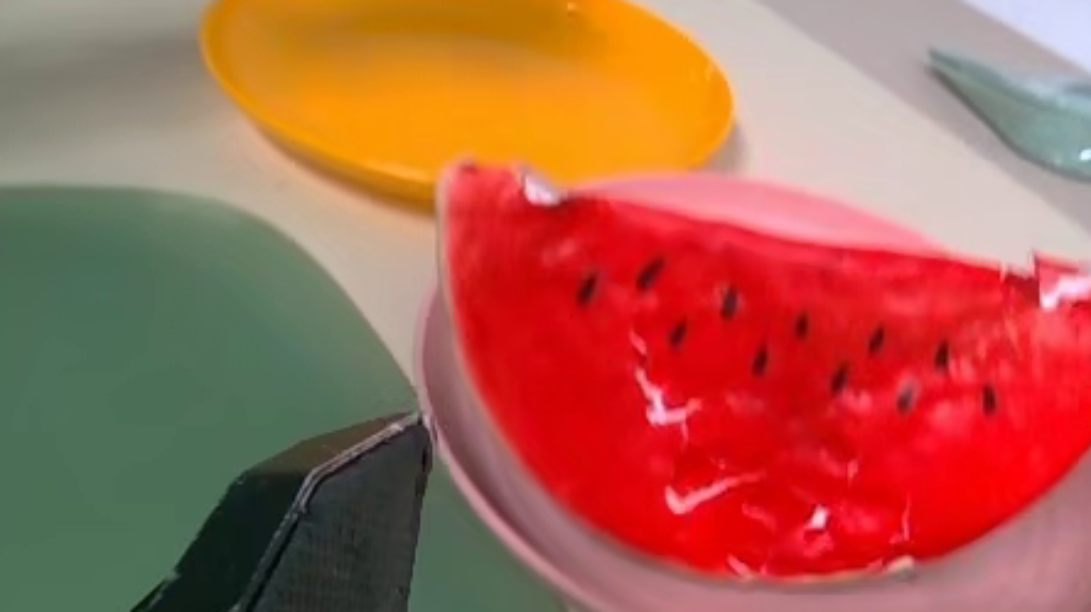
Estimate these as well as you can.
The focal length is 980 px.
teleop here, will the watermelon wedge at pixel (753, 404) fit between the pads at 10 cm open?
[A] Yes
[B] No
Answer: A
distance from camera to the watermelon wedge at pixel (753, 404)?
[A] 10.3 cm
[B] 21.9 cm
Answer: B
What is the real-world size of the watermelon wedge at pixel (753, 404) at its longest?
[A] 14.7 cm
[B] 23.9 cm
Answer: A
